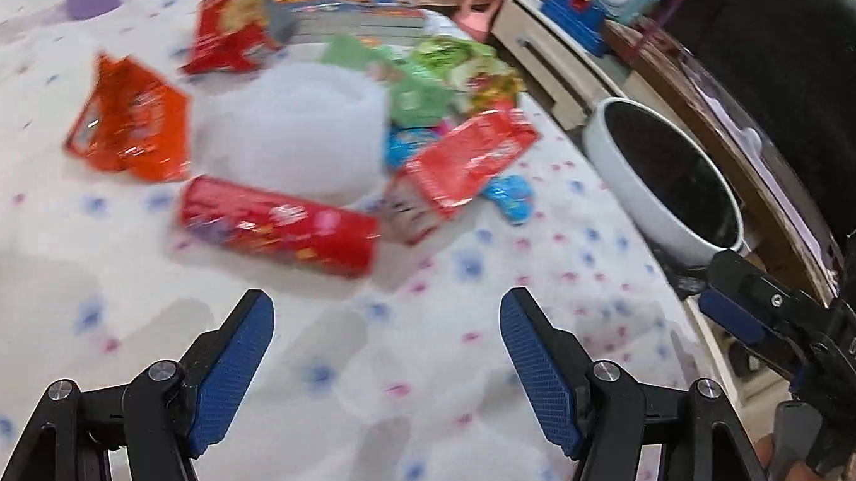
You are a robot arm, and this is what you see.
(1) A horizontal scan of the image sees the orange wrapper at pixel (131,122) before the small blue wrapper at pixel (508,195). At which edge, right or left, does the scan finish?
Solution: Right
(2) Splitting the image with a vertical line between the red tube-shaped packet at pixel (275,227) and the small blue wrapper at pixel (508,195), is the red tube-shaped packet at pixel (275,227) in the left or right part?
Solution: Left
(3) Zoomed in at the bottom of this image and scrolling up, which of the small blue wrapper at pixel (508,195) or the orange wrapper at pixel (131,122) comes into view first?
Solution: The small blue wrapper
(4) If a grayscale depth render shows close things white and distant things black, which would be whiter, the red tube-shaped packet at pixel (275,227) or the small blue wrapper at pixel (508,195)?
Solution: The red tube-shaped packet
